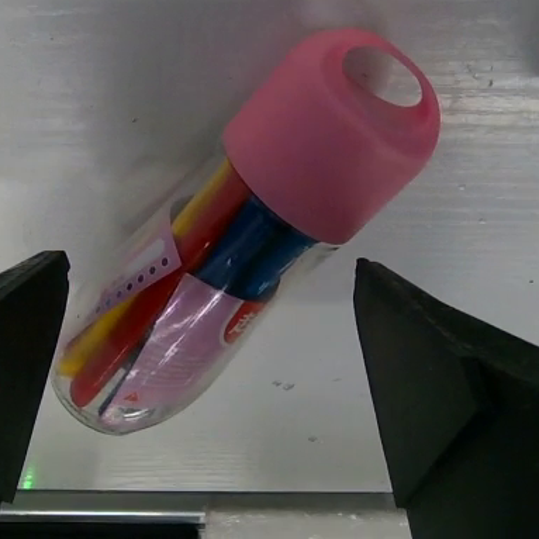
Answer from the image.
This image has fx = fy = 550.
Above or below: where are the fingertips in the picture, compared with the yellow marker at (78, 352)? In the picture, the fingertips are above the yellow marker at (78, 352).
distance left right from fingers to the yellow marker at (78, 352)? The lateral move that lines the hand up with the yellow marker at (78, 352) is 3.7 centimetres left.
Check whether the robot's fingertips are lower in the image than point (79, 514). No.
